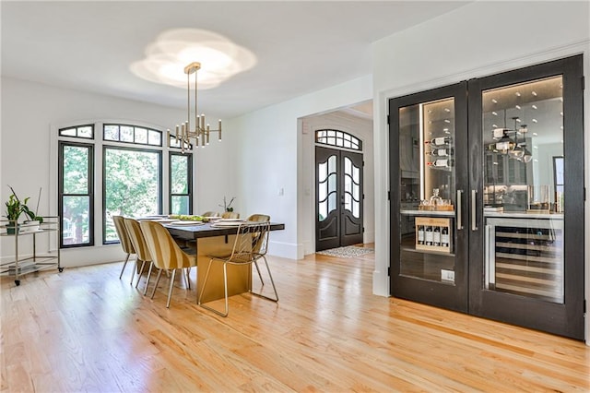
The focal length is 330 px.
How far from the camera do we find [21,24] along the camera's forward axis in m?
3.20

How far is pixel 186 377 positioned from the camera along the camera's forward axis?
193 cm

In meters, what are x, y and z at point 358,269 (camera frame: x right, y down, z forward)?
(0.92, 1.07, 4.86)

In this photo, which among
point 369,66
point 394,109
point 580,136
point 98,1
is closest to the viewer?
point 580,136

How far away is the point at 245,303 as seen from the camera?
3.30 metres

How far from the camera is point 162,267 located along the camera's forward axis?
329 centimetres

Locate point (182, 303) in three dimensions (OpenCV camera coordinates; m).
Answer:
(-1.13, 1.07, 3.34)

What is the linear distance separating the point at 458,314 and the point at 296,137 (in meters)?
3.81

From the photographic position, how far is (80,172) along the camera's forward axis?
5309 millimetres

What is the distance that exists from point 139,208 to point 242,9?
13.7 feet

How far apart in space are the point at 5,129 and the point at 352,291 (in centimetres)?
515

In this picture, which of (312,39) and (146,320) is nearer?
(146,320)

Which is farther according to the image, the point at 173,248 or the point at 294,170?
the point at 294,170

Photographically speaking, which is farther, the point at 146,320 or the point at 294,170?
the point at 294,170

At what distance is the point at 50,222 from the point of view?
16.0 ft

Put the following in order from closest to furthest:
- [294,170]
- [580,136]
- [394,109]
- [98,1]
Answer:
[580,136], [98,1], [394,109], [294,170]

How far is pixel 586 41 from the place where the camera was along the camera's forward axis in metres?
2.38

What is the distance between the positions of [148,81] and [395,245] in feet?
13.3

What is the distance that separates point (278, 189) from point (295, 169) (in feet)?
1.82

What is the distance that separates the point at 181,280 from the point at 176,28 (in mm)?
2931

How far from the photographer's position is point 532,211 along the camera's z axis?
2709mm

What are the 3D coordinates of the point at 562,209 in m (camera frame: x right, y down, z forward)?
(2.02, 0.10, 2.50)

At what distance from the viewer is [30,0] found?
2.81 meters
